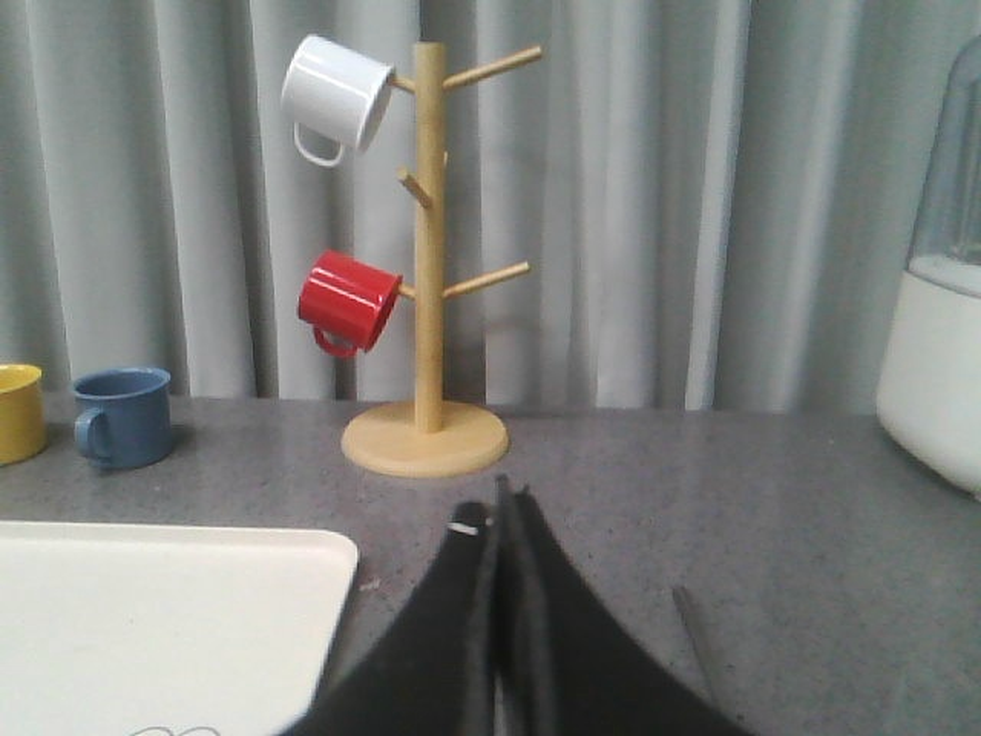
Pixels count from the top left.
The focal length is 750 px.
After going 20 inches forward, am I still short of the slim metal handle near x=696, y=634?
no
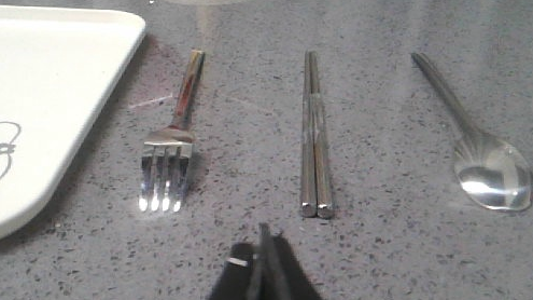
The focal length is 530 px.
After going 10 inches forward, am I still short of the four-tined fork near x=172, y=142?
no
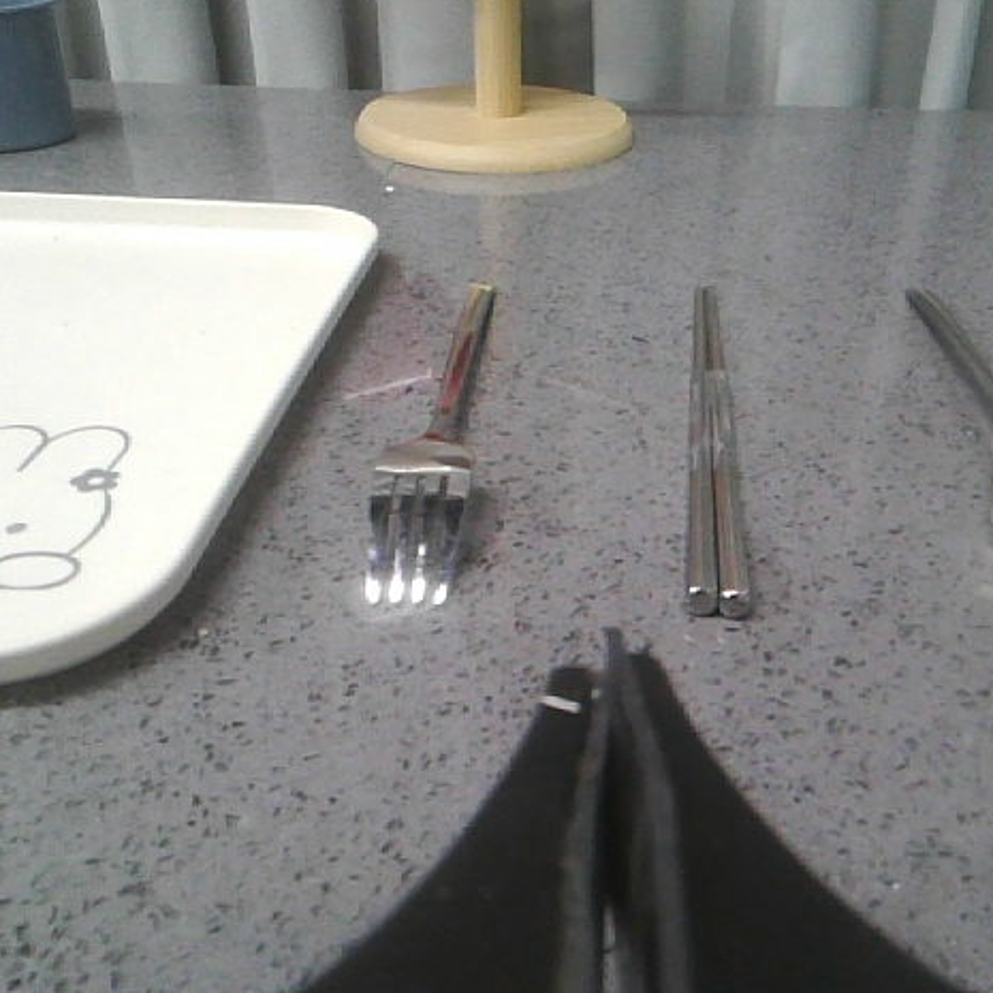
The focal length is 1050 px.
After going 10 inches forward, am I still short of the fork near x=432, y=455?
no
